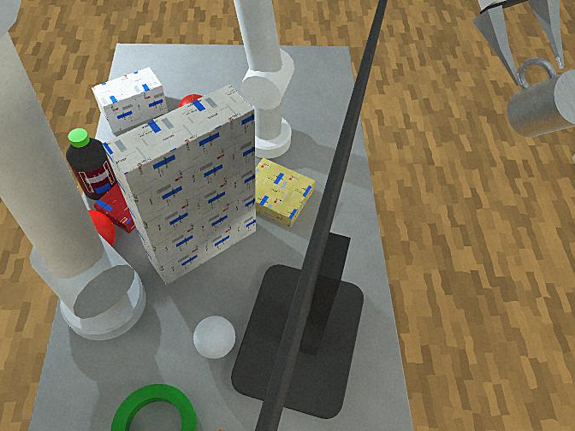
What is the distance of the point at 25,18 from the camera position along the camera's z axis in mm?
2161

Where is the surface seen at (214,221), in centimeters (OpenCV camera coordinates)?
(-11.3, 0.9, 75.3)

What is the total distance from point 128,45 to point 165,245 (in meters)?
0.629

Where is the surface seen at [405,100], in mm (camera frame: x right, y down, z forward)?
(483, -472, 1995)

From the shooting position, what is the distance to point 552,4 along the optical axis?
0.691 metres

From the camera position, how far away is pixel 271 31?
29.76 inches

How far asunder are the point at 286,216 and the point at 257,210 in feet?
0.209

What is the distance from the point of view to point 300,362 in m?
0.737

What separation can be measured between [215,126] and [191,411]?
0.395 meters

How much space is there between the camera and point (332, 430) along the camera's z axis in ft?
2.283

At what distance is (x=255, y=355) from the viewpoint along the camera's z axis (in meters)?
0.739

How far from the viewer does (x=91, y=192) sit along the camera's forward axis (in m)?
0.869

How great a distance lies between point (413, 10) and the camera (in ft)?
7.656

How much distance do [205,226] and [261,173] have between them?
199 millimetres

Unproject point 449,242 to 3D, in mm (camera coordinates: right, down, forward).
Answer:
(545, 91, 1635)

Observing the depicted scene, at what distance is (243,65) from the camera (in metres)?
1.108
